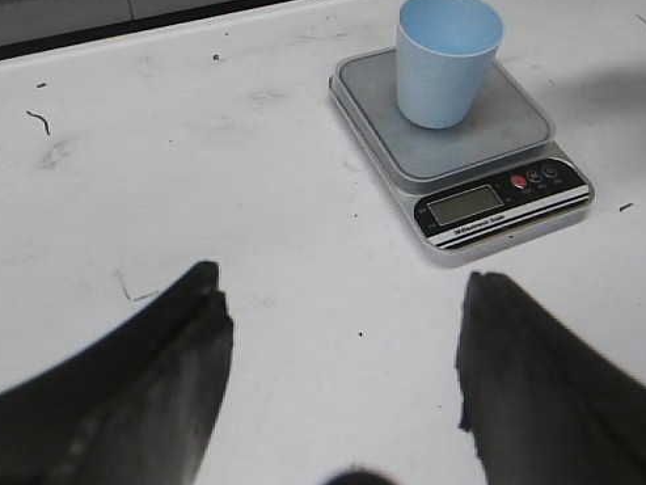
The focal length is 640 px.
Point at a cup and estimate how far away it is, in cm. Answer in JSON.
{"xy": [446, 59], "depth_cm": 42.7}
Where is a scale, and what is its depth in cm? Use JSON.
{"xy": [463, 146], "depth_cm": 48.7}
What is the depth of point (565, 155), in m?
0.51
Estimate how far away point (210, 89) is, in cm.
56.3
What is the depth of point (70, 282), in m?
0.43
